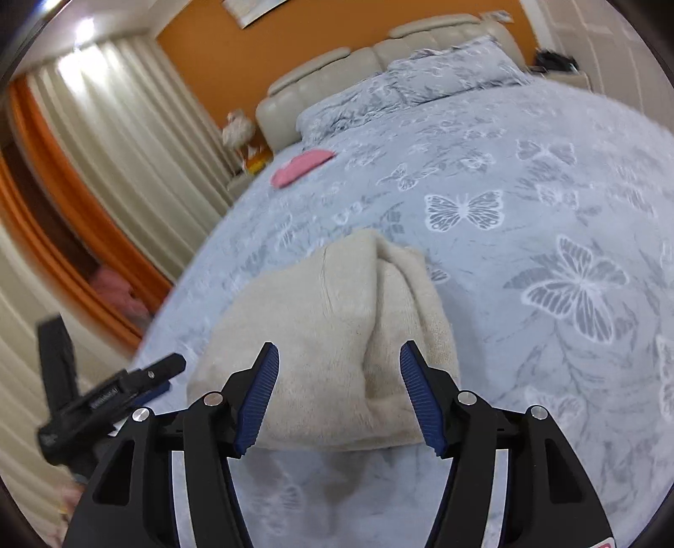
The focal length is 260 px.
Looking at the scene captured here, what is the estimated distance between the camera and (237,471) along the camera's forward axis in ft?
0.729

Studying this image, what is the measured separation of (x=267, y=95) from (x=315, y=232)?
5.838 feet

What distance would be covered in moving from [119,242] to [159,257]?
0.926ft

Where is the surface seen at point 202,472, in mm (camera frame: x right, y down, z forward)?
(-33, 46, 45)

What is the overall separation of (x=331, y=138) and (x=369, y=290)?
112.7 cm

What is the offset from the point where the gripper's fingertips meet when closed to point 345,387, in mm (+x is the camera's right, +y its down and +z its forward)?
(4, 39, 52)

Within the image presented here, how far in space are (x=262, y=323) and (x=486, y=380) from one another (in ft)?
0.739

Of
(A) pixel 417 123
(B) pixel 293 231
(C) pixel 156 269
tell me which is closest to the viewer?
(B) pixel 293 231

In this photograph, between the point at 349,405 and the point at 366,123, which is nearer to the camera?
the point at 349,405

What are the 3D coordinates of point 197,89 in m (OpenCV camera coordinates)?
(-1.209, -1.669, 1.535)

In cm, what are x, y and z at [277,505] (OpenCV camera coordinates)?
(-5.9, 21.3, 18.0)

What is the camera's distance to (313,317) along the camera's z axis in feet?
0.796

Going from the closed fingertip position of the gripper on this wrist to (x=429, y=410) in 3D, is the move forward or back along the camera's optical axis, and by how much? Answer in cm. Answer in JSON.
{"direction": "back", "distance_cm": 5.1}

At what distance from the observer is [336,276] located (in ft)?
0.878

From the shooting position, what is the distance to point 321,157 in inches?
33.41

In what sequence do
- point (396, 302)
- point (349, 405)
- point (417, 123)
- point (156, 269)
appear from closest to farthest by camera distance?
point (349, 405) < point (396, 302) < point (417, 123) < point (156, 269)

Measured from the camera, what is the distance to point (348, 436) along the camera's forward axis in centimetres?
16.7

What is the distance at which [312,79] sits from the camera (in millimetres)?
1262

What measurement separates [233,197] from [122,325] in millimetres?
1330

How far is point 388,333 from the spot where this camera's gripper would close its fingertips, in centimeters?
8.9

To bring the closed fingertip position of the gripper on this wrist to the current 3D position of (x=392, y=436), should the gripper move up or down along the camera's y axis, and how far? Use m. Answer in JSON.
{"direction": "down", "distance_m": 0.079}

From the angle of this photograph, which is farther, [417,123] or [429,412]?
[417,123]

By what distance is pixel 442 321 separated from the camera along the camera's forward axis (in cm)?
20.8

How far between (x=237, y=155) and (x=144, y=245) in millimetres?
1257

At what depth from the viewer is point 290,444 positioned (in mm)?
178

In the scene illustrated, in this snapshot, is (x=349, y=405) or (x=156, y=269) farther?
(x=156, y=269)

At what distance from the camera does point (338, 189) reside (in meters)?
0.613
